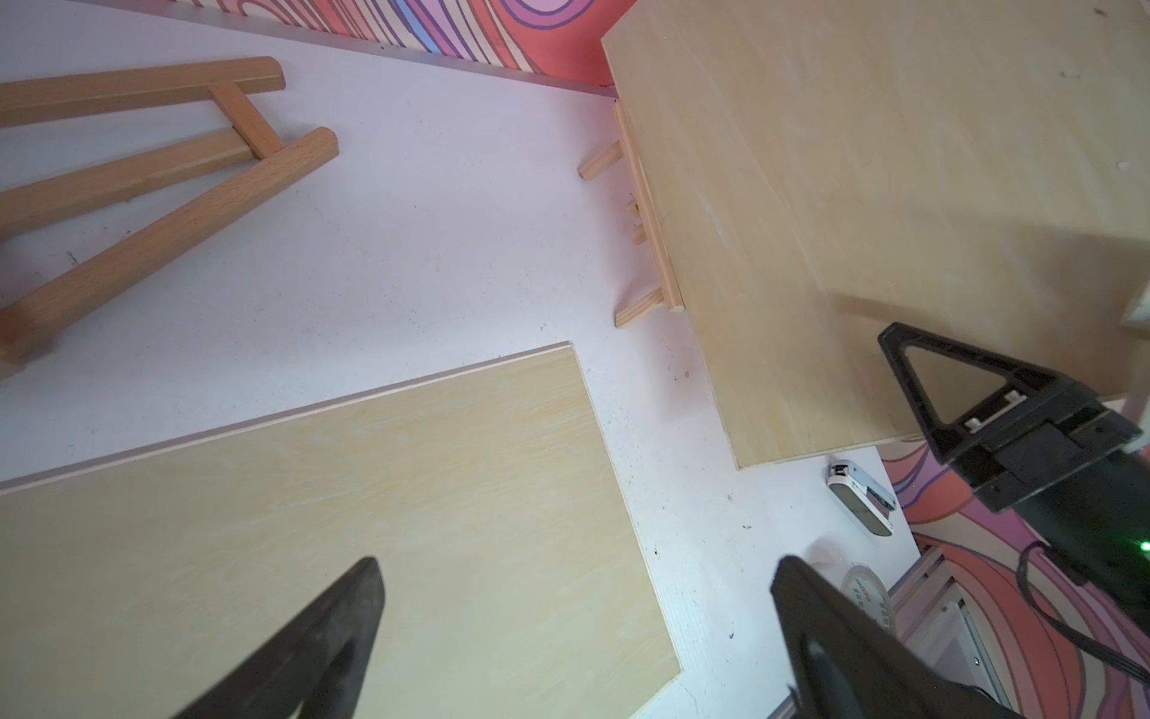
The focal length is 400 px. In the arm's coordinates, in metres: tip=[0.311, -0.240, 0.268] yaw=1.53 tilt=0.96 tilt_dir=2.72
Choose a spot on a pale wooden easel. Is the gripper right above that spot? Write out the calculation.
Pale wooden easel: pixel (209, 156)
Going straight down, the gripper lands at: (421, 549)
Error right in the picture ≈ -0.190 m
Error up in the picture ≈ 0.256 m
Picture right, in the arm's axes = (cos(yaw), sin(yaw)) = (cos(1.53), sin(1.53)) = (0.041, 0.999)
Picture up, in the arm's axes = (-sin(yaw), cos(yaw)) = (-0.999, 0.041)
Move = error right · picture right + error up · picture up = -0.190 · (0.041, 0.999) + 0.256 · (-0.999, 0.041) = (-0.264, -0.179) m
Goal = tip + move = (0.311, -0.240) + (-0.264, -0.179) = (0.047, -0.419) m
Distance to move = √((-0.264)² + (-0.179)²) = 0.319 m
Lined up (within 0.02 m)? 0.319 ≥ 0.02, so no
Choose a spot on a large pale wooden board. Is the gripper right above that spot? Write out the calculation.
Large pale wooden board: pixel (896, 160)
Going straight down, the gripper lands at: (421, 549)
Error right in the picture ≈ 0.248 m
Error up in the picture ≈ 0.235 m
Picture right, in the arm's axes = (cos(yaw), sin(yaw)) = (cos(1.53), sin(1.53)) = (0.041, 0.999)
Picture up, in the arm's axes = (-sin(yaw), cos(yaw)) = (-0.999, 0.041)
Move = error right · picture right + error up · picture up = 0.248 · (0.041, 0.999) + 0.235 · (-0.999, 0.041) = (-0.225, 0.257) m
Goal = tip + move = (0.311, -0.240) + (-0.225, 0.257) = (0.086, 0.017) m
Distance to move = √((-0.225)² + 0.257²) = 0.342 m
Lined up (within 0.02 m)? 0.342 ≥ 0.02, so no
